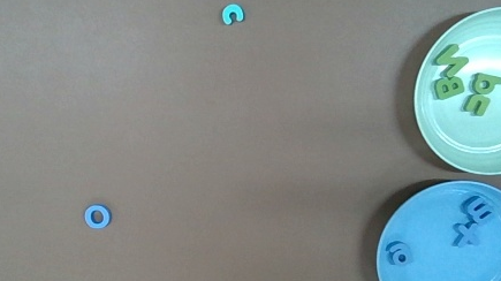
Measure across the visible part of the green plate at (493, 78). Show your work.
Real span ≈ 19.4 cm
Edges: (491, 9), (491, 173)
Apparent span = 173 − 9 = 164 px
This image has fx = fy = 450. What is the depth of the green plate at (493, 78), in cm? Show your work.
Depth = focal length × real span ÷ apparent span = 450 × 19.4 ÷ 164 = 53.2 cm
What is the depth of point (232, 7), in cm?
53.4
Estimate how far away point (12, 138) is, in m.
0.58
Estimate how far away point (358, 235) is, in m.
0.59
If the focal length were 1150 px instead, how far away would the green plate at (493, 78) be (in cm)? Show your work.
Depth = focal length × real span ÷ apparent span = 1150 × 19.4 ÷ 164 = 136.0 cm
